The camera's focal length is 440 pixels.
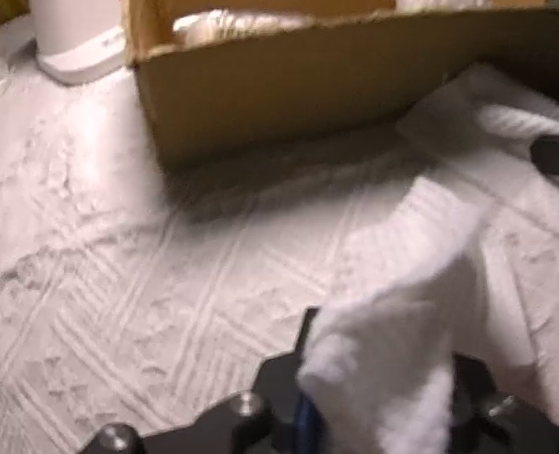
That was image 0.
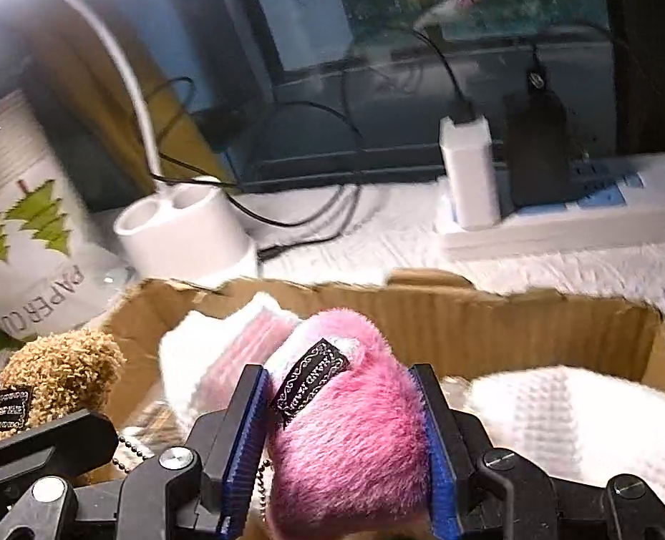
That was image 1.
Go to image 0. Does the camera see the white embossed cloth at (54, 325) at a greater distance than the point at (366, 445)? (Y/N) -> Y
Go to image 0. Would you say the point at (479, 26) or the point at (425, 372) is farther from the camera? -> The point at (479, 26)
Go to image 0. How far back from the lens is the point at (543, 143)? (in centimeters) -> Approximately 17.1 cm
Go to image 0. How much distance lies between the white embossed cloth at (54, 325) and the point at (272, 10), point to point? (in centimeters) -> Approximately 23.0 cm
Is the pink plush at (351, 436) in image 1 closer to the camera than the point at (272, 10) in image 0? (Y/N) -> Y
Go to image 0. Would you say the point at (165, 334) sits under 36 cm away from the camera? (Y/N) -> Y
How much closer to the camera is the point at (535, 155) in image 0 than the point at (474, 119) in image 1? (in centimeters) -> 7.0 cm
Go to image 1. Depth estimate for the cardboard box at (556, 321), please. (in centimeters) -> Approximately 15.0 cm
